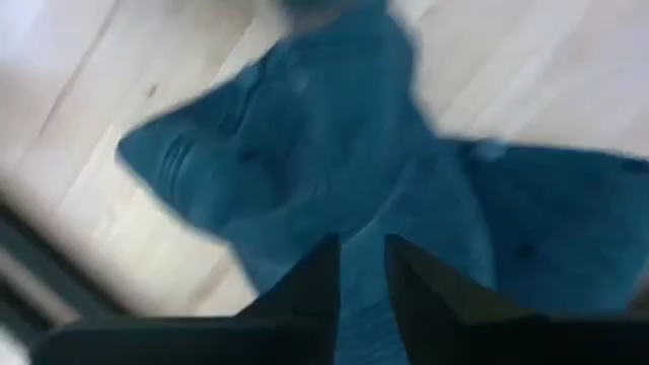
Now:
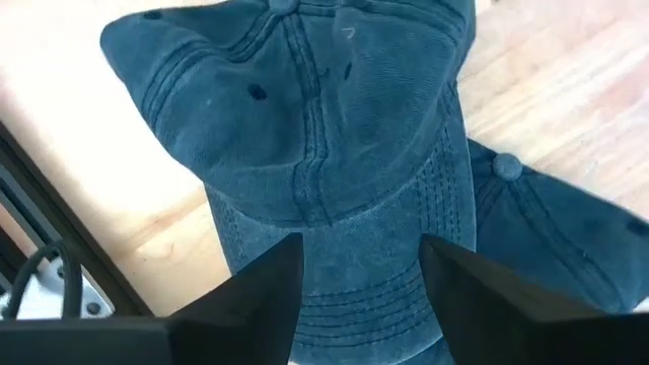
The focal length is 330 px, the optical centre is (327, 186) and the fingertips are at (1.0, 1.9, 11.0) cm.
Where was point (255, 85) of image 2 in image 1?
[244, 152]
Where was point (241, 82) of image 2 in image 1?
[232, 153]
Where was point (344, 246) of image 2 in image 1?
[358, 262]
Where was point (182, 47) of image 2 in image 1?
[175, 141]
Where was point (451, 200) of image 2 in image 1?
[445, 195]
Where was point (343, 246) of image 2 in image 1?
[358, 262]
